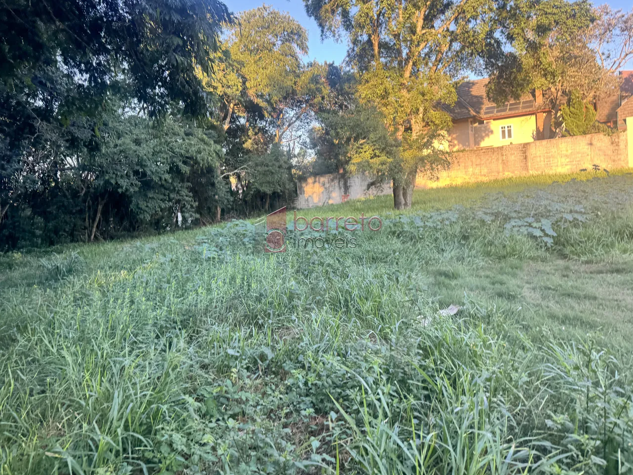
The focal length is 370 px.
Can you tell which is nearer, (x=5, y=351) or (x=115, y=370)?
(x=115, y=370)

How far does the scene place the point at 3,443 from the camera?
4.52 feet

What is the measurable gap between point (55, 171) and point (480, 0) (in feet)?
36.2

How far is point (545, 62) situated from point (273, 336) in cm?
1081

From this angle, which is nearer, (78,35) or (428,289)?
(428,289)

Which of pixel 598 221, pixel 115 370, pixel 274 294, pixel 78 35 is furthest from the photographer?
pixel 598 221

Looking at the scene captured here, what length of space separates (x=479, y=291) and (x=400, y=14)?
340 inches

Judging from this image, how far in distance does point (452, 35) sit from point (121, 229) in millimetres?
11116

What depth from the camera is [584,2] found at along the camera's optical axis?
29.0ft

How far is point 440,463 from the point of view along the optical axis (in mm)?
1229

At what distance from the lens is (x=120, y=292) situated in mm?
3072

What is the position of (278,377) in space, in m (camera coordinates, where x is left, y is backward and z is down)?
(0.19, -1.91, 0.71)

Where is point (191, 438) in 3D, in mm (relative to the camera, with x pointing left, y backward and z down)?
(466, -1403, 746)

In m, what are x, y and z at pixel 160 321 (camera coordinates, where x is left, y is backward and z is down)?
(1.01, -2.43, 0.55)

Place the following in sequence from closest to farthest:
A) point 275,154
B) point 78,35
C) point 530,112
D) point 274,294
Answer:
point 274,294
point 78,35
point 275,154
point 530,112

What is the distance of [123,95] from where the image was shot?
167 inches

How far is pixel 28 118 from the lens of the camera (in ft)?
20.7

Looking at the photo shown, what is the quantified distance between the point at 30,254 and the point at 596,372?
10408mm

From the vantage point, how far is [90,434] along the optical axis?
1.33 m

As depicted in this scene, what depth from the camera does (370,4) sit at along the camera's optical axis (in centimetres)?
904

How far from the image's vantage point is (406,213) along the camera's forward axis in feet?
24.1

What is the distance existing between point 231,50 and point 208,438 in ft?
49.7

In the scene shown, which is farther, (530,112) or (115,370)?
(530,112)
